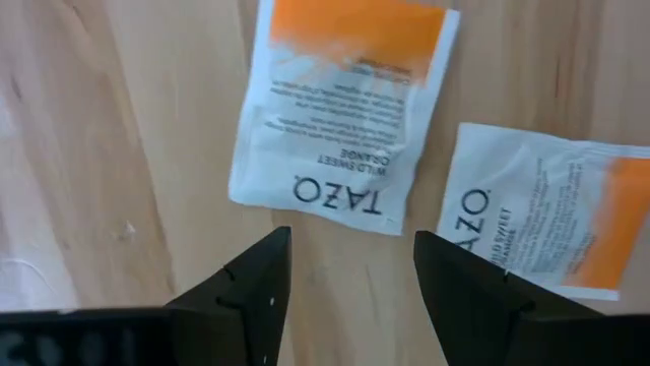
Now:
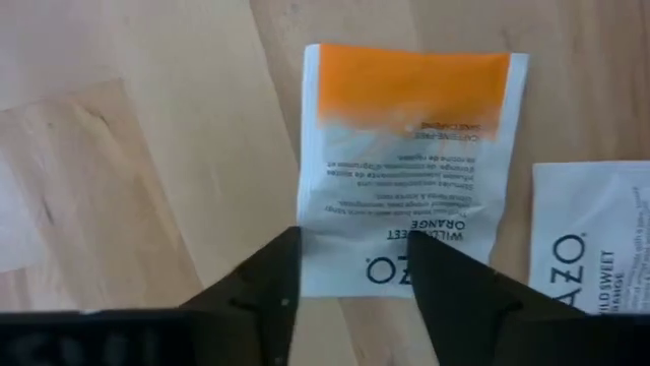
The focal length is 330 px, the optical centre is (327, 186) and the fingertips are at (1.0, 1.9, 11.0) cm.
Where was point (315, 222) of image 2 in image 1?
[254, 135]
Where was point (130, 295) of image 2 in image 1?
[87, 181]
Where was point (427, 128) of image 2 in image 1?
[363, 64]
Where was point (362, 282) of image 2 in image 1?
[289, 197]
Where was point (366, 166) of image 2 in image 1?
[305, 88]
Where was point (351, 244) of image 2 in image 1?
[283, 161]
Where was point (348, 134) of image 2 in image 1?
[293, 56]
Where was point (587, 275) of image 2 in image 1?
[486, 227]
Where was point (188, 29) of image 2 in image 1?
out of view
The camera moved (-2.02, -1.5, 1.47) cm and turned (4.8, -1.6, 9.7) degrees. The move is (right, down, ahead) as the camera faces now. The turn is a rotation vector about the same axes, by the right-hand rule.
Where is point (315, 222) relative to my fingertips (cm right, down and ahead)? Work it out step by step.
Match in image 1: (254, 135)
Lens distortion: small
Corrected for the turn = (254, 135) rotated by (-4.8, 1.6, -9.7) degrees = (259, 175)
Shift in x = 259 − 315 = -56 px
Pixels from centre = 259 − 327 = -68 px
Depth = (focal length × move right − pixels from centre × move ahead) / shift = (330 × (-2.02) − (-68) × 1.47) / (-56) = (-666.6 − (-99.96)) / (-56) = -566.64 / (-56) = 10.1 cm
Right of the camera = (x − centre x) × depth / focal length = (315 − 327) × 10.1 / 330 = -0.4 cm
Down from the camera = (y − centre y) × depth / focal length = (222 − 186) × 10.1 / 330 = 1.1 cm
From the fingertips = (right, down, depth) − fingertips = (-0.4, 1.1, 10.1) − (1.0, 1.9, 11.0) = (-1.4, -0.8, -0.9) cm
Is that point where the fingertips would close? maybe
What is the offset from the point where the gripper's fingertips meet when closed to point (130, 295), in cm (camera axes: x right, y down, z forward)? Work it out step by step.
Match in image 1: (87, 181)
Lens distortion: small
Corrected for the turn = (87, 181) rotated by (-4.8, 1.6, -9.7) degrees = (104, 248)
Shift in y = 248 − 295 = -47 px
Pixels from centre = 248 − 186 = 62 px
Depth = (focal length × move down − pixels from centre × move ahead) / shift = (330 × (-1.5) − 62 × 1.47) / (-47) = (-495 − 91.14) / (-47) = -586.14 / (-47) = 12.5 cm
Right of the camera ≈ -7.6 cm
Down from the camera ≈ 4.2 cm
From the fingertips = (right, down, depth) − fingertips = (-7.6, 4.2, 12.5) − (1.0, 1.9, 11.0) = (-8.6, 2.3, 1.5) cm
Is that point where the fingertips would close? no
